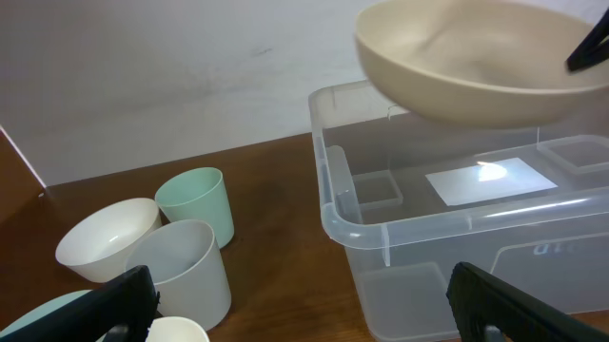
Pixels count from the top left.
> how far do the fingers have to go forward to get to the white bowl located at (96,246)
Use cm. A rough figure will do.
24 centimeters.
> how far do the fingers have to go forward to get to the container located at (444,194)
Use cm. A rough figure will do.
25 centimeters.
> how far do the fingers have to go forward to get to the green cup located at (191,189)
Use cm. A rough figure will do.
26 centimeters.
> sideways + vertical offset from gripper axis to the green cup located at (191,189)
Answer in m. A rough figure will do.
The in-plane displacement from the gripper axis to the green cup located at (191,189) amounts to 0.14 meters to the left and 0.11 meters down.
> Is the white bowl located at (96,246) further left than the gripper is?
Yes
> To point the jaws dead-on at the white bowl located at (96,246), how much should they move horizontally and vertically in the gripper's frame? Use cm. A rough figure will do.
Shift 27 centimeters to the left and 19 centimeters down.
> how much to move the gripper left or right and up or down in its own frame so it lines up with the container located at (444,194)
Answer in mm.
The alignment correction needed for the container located at (444,194) in gripper coordinates is 169 millimeters to the right and 117 millimeters down.
